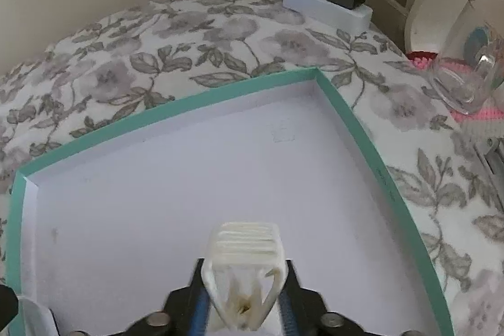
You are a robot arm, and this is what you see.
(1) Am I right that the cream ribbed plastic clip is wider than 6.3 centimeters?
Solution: nope
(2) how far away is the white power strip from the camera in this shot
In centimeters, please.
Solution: 27.5 centimeters
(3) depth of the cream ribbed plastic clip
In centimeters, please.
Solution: 10.0 centimeters
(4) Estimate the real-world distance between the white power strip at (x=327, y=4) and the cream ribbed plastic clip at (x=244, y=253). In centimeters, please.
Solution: 32.7 centimeters
